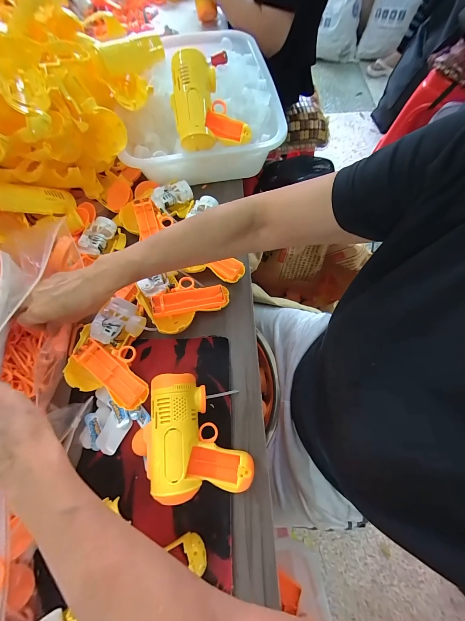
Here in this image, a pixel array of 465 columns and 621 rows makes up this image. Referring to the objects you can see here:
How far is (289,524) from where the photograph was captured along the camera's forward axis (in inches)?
18.00

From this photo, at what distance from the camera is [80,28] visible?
0.435m

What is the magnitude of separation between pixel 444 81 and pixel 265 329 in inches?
51.41

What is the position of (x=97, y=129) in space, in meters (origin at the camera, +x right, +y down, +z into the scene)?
(-0.226, -0.301, 0.414)

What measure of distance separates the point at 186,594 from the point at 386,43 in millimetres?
2666

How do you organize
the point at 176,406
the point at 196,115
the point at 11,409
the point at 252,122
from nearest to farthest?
the point at 11,409 < the point at 176,406 < the point at 196,115 < the point at 252,122

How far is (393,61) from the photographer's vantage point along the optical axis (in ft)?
5.409

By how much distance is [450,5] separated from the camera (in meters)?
1.079

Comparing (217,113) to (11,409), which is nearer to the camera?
(11,409)

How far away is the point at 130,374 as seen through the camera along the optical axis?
0.344 metres

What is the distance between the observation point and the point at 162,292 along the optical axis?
0.383 meters

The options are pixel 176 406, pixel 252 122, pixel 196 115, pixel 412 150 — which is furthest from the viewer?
pixel 252 122

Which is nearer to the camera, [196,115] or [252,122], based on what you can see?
[196,115]

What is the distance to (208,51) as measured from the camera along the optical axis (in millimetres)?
559

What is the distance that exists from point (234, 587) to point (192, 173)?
589 mm

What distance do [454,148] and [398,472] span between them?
231 millimetres

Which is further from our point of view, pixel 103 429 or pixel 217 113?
pixel 217 113

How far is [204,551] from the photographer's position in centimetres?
28.6

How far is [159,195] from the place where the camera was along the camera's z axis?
0.445 m

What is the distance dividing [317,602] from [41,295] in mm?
646

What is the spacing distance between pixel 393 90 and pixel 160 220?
1.692 meters

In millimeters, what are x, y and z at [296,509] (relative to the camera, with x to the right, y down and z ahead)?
(110, 342, 427)

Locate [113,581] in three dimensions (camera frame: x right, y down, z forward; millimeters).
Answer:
(-79, 181, 166)
